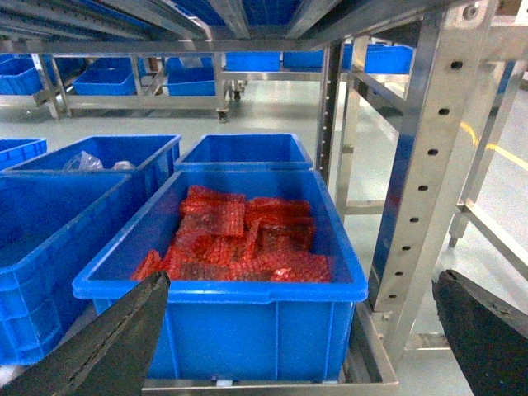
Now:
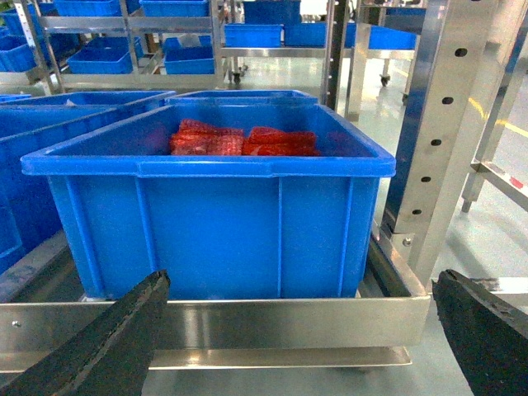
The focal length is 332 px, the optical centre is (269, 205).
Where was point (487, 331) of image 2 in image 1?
on the gripper
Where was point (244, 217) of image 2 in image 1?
[248, 325]
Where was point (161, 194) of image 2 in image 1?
[182, 309]
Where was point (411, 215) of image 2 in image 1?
[388, 299]
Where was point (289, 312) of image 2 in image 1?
[284, 395]
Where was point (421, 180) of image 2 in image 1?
[396, 273]
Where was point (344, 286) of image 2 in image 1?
[329, 370]
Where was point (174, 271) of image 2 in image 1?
[191, 362]
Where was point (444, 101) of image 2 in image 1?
[411, 220]
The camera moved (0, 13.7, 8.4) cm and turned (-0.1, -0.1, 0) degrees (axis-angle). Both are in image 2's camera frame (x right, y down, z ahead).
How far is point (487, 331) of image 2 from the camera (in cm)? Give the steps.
Match in image 1: it moves with the camera, so can't triangulate
Depth by eye ≈ 8.0 cm
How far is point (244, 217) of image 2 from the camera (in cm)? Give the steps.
Match in image 1: (248, 325)
Lens distortion: small
With the camera's turn undone = (248, 325) rotated by (0.1, 0.1, 0) degrees = (249, 324)
Disparity in y = 324 − 217 = 107 px
Pixels from centre = 324 − 205 = 119 px
Depth = (focal length × move down − pixels from centre × move ahead) / disparity = (332 × 13.7 − 119 × 8.4) / 107 = (4548.4 − 999.6) / 107 = 3548.8 / 107 = 33.2 cm
